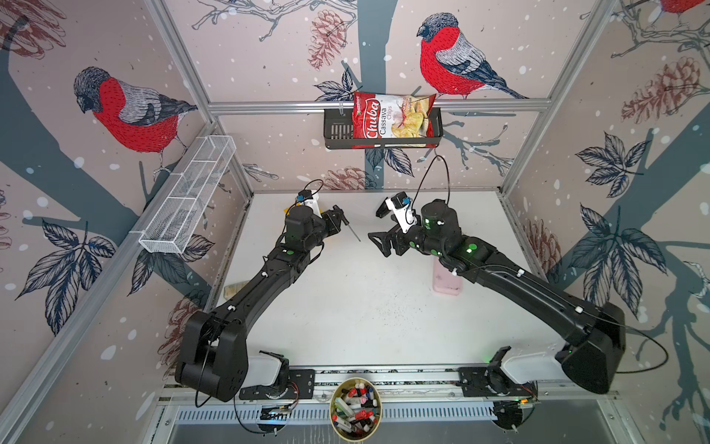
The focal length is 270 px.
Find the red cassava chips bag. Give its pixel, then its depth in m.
(395, 116), 0.885 m
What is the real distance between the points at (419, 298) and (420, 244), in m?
0.366
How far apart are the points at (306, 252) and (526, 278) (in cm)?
45.9
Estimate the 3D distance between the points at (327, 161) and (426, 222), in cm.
69.5
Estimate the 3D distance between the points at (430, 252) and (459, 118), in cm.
65.0
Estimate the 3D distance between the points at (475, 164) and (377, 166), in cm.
42.9
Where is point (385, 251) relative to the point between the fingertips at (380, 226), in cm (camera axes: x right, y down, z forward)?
0.6, 5.7, -8.5
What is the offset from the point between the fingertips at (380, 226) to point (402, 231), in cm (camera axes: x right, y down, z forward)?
4.7, 0.7, -9.6
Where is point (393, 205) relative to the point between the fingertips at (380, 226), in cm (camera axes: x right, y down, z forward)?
2.4, -5.4, -9.8
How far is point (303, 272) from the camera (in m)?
0.647
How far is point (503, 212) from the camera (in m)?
1.167
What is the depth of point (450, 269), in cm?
54.7
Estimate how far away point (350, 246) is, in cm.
85.5
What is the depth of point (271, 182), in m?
1.234
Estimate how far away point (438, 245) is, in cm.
58.6
